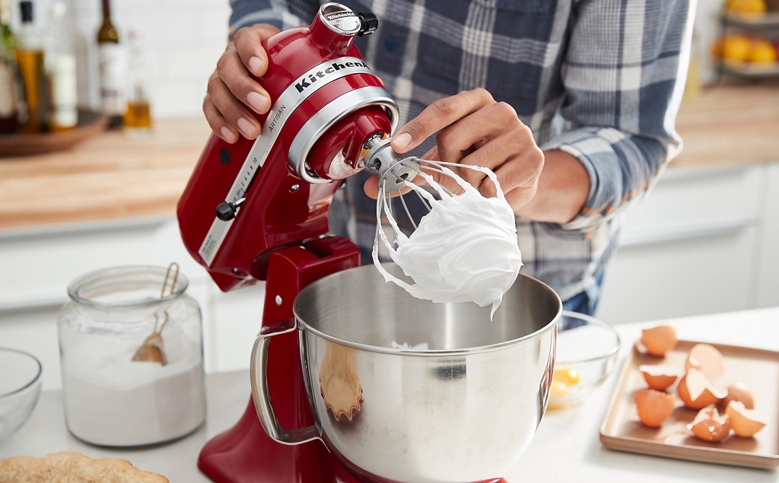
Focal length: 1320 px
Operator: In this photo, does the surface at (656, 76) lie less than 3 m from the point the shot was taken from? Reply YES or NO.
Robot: YES.
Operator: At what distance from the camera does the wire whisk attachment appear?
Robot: Approx. 1.11 m.
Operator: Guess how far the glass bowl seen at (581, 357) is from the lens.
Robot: Approx. 1.40 m.
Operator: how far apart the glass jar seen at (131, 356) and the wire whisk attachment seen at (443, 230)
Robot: Approx. 0.36 m.
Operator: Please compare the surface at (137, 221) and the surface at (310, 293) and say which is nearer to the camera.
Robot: The surface at (310, 293).
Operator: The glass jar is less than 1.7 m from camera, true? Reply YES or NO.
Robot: YES.
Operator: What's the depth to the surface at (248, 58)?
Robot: Approx. 1.19 m.
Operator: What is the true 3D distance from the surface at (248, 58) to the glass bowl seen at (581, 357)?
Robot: Approx. 0.48 m.
